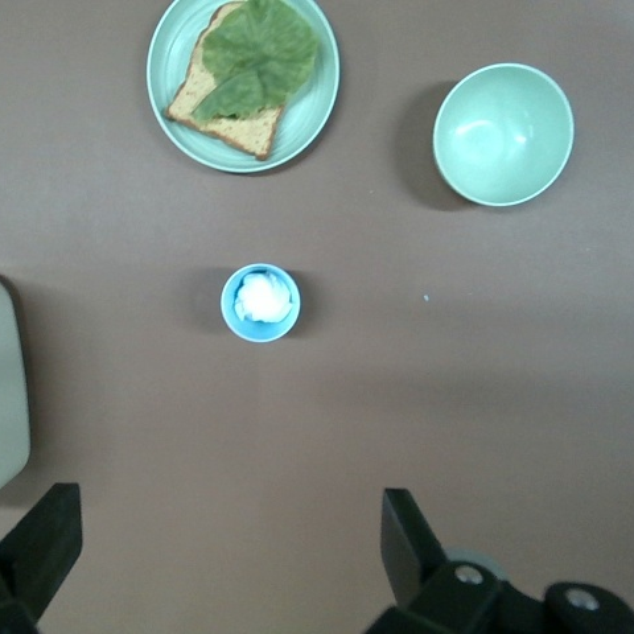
How far must I push the gripper forward so the fingertips line up with the paler greyish blue cup @ (260,301)? No need to be exact. Say it as you would aloud.
Answer: Thirty-nine centimetres
Can you confirm the jaws are lined up with the paler greyish blue cup @ (260,301) to within 3 centimetres?
Answer: No
